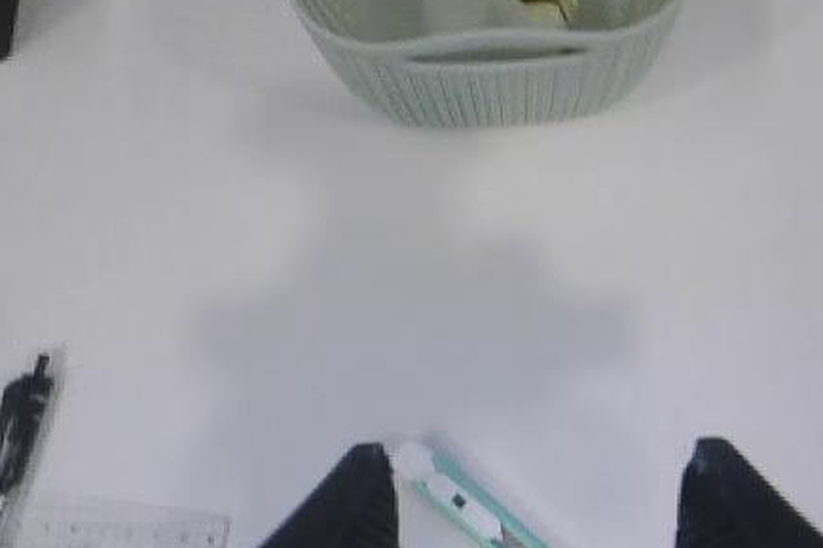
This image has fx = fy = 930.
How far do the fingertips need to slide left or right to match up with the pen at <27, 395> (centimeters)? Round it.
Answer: 19 centimeters to the left, more or less.
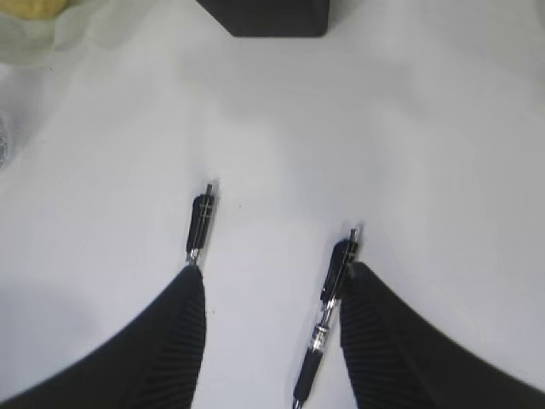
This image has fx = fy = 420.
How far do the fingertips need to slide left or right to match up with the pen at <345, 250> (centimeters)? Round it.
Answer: 6 centimeters to the right, more or less.
